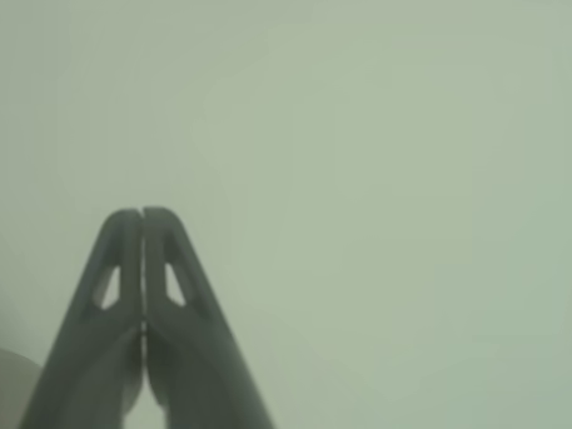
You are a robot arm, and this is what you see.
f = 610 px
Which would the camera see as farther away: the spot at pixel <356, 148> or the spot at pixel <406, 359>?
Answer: the spot at pixel <406, 359>
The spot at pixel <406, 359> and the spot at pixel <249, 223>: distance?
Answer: 13.5 in
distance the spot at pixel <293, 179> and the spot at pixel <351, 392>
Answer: 15.7 in
